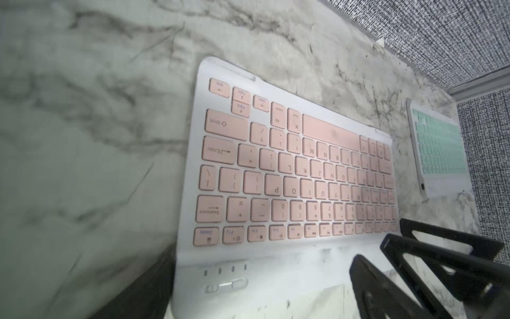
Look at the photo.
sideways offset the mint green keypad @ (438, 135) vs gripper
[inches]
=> right 13.0 inches
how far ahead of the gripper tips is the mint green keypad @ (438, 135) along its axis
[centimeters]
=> 25.4 centimeters
